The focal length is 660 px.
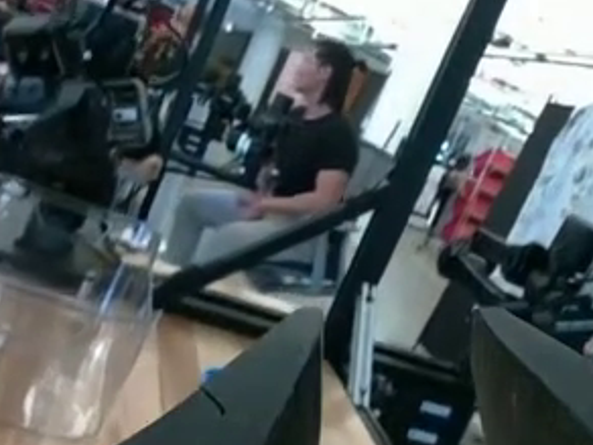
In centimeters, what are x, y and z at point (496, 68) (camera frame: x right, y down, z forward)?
(143.7, -110.6, 461.8)

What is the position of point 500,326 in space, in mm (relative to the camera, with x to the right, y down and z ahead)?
(31, 15, 96)

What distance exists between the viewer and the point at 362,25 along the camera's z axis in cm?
483.6

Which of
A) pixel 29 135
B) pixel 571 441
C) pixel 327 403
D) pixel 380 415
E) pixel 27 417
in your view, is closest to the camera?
pixel 571 441

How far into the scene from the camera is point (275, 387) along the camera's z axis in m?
0.08

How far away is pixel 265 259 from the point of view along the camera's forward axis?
31.47 inches

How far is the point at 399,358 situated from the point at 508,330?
0.83 m

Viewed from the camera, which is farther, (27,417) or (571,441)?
(27,417)

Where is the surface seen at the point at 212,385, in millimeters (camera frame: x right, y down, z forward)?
(-10, 19, 77)

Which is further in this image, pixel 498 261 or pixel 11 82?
pixel 498 261

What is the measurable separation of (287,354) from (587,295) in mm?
797

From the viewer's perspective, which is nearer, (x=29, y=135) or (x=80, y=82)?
(x=29, y=135)

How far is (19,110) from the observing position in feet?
1.87

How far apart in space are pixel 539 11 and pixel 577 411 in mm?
5118

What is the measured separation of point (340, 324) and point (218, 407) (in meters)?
0.78

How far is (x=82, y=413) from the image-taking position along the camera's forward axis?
0.49 metres

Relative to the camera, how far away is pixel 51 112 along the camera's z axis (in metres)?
0.53

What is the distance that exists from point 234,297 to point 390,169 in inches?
10.31

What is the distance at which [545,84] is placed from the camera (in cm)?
455.2

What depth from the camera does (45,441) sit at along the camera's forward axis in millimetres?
472

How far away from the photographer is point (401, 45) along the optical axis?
477.8 centimetres

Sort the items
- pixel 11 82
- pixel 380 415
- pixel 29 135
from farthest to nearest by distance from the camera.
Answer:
pixel 380 415 → pixel 11 82 → pixel 29 135

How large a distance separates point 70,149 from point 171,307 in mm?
283
